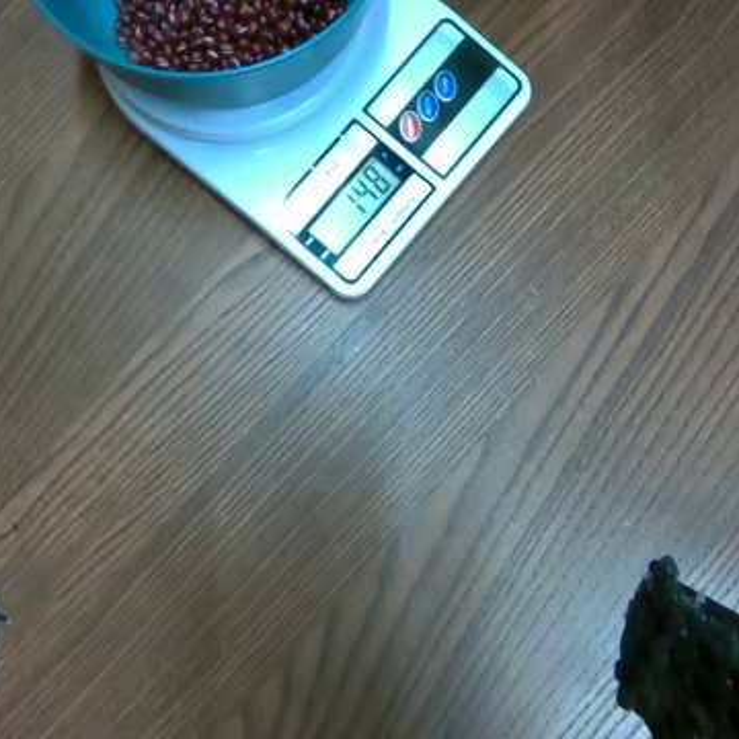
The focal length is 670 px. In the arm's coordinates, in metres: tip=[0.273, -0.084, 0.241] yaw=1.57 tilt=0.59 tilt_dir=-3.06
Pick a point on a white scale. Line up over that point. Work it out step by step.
White scale: pixel (341, 161)
Spot straight below the gripper: (343, 501)
Error right in the picture: about -0.002 m
Error up in the picture: about 0.173 m
Picture right, in the arm's axes = (cos(yaw), sin(yaw)) = (cos(1.57), sin(1.57)) = (0.001, 1.000)
Picture up, in the arm's axes = (-sin(yaw), cos(yaw)) = (-1.000, 0.001)
Move = error right * picture right + error up * picture up = -0.002 * (0.001, 1.000) + 0.173 * (-1.000, 0.001) = (-0.173, -0.002) m
Goal = tip + move = (0.273, -0.084) + (-0.173, -0.002) = (0.100, -0.086) m
Length of the move = sqrt((-0.173)^2 + (-0.002)^2) = 0.173 m
Already lined up (within 0.02 m)? 0.173 >= 0.02, so no
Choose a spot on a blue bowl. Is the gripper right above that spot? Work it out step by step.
Blue bowl: pixel (245, 85)
Spot straight below the gripper: (343, 501)
Error right in the picture: about -0.042 m
Error up in the picture: about 0.180 m
Picture right, in the arm's axes = (cos(yaw), sin(yaw)) = (cos(1.57), sin(1.57)) = (0.001, 1.000)
Picture up, in the arm's axes = (-sin(yaw), cos(yaw)) = (-1.000, 0.001)
Move = error right * picture right + error up * picture up = -0.042 * (0.001, 1.000) + 0.180 * (-1.000, 0.001) = (-0.180, -0.042) m
Goal = tip + move = (0.273, -0.084) + (-0.180, -0.042) = (0.093, -0.126) m
Length of the move = sqrt((-0.180)^2 + (-0.042)^2) = 0.185 m
Lined up (within 0.02 m)? 0.185 >= 0.02, so no
